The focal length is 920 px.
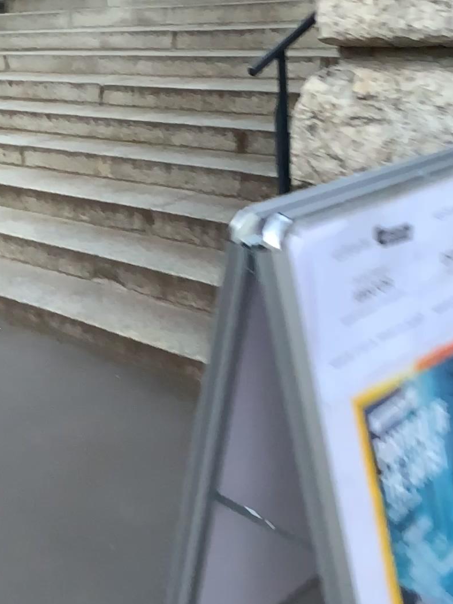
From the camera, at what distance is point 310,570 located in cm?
167

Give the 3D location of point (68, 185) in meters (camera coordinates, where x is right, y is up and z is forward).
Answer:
(-0.81, 0.59, 4.67)

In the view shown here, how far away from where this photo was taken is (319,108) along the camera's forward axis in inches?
101

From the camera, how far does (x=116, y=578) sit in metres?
2.32

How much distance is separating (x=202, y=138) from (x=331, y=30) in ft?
7.20

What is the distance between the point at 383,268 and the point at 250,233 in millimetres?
195

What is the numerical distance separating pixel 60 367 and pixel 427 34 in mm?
1887

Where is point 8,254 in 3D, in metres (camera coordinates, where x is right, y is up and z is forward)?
(-1.07, 0.23, 4.48)

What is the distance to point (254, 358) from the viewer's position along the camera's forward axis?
3.87 ft

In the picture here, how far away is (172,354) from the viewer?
3.41 metres

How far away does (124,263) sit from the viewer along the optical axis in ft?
13.0

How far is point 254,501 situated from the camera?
1.35 metres

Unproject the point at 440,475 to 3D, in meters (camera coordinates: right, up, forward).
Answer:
(0.30, -0.25, 1.32)

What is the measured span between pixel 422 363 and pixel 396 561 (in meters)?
0.30

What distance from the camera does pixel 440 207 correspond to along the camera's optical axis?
1.24m

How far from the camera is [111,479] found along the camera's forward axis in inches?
108
